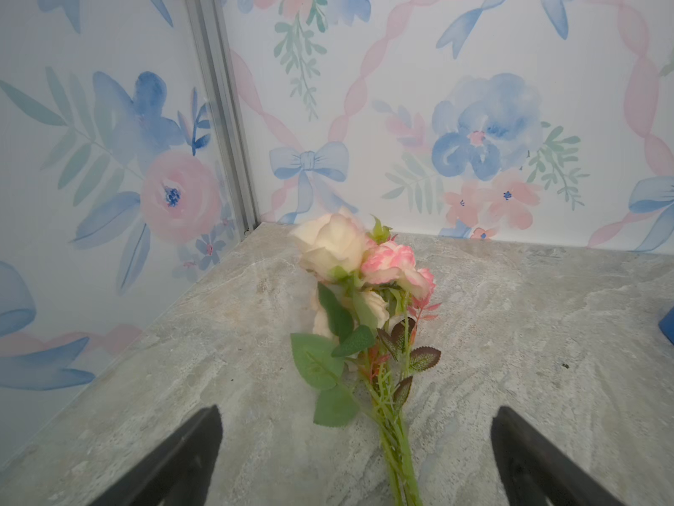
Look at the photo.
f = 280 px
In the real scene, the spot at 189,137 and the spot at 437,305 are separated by 40.1 cm, point to point.
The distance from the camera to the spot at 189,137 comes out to 42.3 cm.
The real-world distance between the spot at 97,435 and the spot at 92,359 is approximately 11.9 cm.
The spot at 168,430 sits 22.2 cm from the camera.
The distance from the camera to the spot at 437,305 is 31.3 cm.
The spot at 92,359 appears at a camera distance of 31.3 cm.
